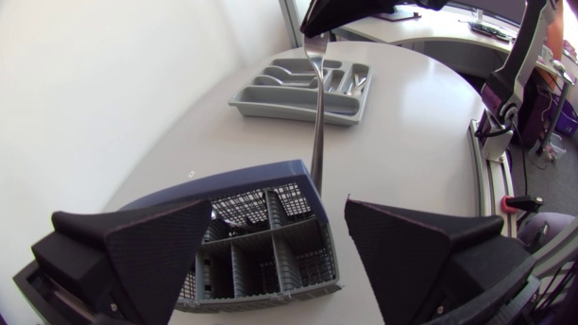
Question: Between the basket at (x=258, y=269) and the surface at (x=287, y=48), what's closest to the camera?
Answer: the basket at (x=258, y=269)

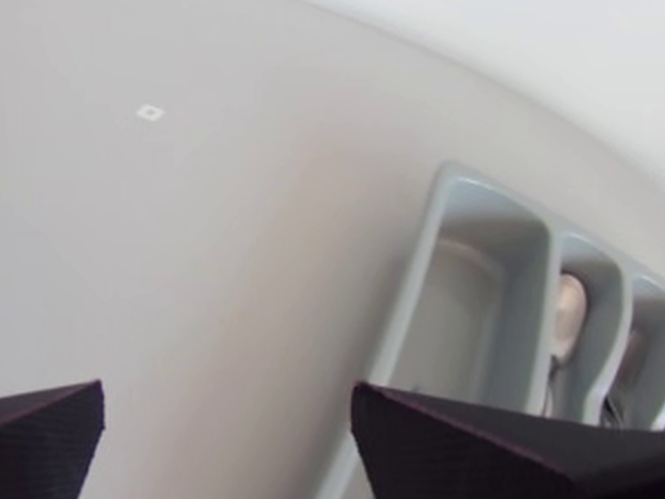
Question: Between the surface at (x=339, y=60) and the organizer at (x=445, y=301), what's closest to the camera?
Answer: the organizer at (x=445, y=301)

